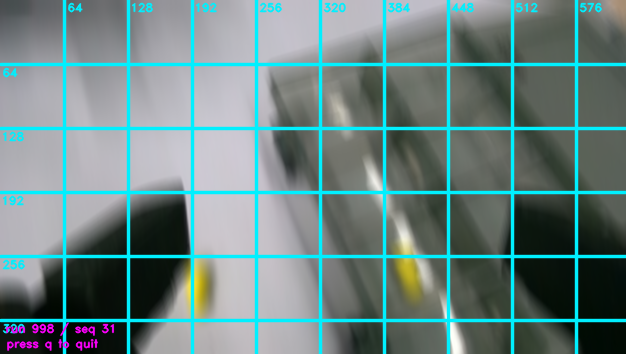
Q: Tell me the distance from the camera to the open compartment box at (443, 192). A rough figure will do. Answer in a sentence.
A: From the viewpoint of this photo, the open compartment box at (443, 192) is 17 cm away.
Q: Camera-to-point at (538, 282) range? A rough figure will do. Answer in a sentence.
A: The camera is separated from the point at (538, 282) by 8 cm.
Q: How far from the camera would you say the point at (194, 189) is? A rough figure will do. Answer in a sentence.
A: In camera coordinates, the point at (194, 189) has a depth of 21 cm.
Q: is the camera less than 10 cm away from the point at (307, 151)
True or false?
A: false
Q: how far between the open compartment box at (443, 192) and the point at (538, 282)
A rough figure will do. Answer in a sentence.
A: The actual distance between the open compartment box at (443, 192) and the point at (538, 282) is close to 9 cm.
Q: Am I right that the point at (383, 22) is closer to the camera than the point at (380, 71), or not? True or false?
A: false
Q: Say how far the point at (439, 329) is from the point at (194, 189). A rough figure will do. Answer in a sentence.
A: The estimated distance from the point at (194, 189) to the point at (439, 329) is 17 cm.
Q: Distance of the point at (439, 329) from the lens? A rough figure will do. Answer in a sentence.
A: The image puts the point at (439, 329) at a depth of 18 cm.
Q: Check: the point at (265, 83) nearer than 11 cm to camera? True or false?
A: false
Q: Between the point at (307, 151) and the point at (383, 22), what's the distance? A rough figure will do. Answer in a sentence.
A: Measured point to point, the point at (307, 151) and the point at (383, 22) are 15 cm apart.
